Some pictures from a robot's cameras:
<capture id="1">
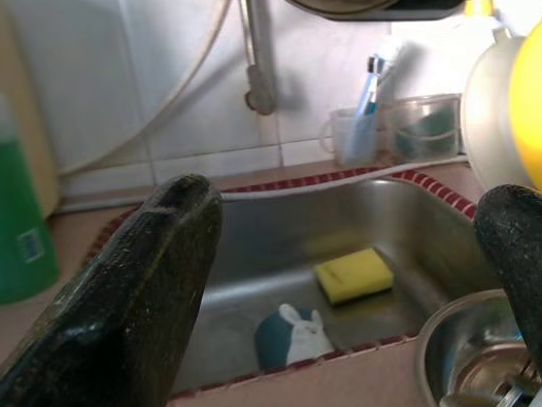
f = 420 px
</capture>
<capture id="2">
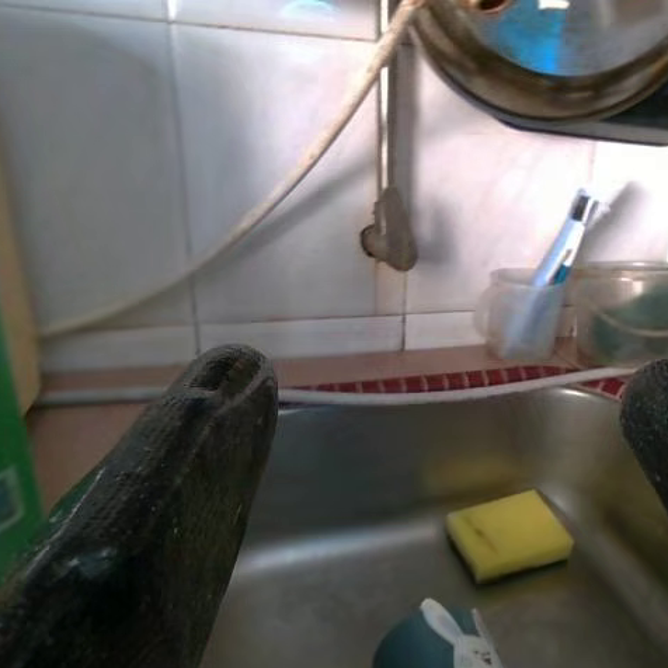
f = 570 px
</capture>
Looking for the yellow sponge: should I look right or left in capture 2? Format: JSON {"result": "right"}
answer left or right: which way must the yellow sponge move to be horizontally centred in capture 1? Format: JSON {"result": "left"}
